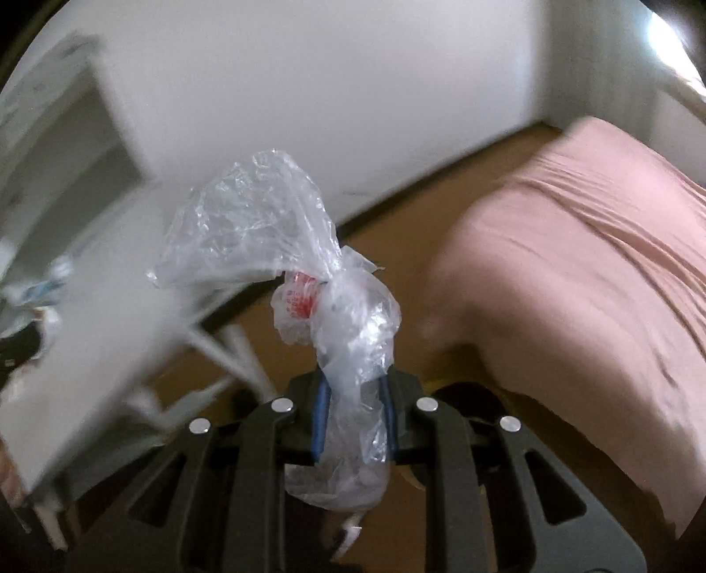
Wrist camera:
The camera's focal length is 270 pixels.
**Give the pixel coordinates of a brown floor. Don't guess: give "none" if it isn't shown.**
(419, 247)

**Where in the image do you see a pink bed, and how far from the camera (in mm)? Don't guess: give "none" if it isn't shown.**
(574, 265), 394 mm

